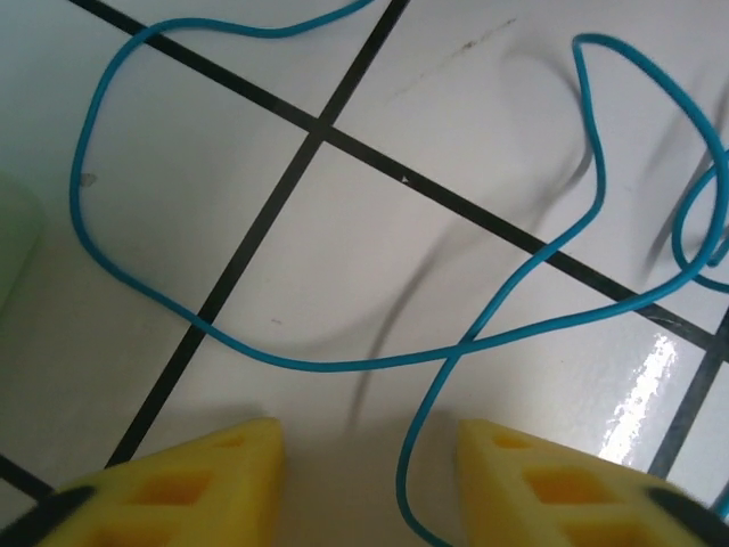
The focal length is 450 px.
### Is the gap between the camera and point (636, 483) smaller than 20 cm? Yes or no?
Yes.

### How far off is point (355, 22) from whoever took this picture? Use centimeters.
10.7 cm.

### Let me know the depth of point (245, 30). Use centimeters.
10.7 cm.

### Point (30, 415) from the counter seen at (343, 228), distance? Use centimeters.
8.0 cm.

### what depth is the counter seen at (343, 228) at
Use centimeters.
10.1 cm.

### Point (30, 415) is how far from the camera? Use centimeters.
9.8 cm.

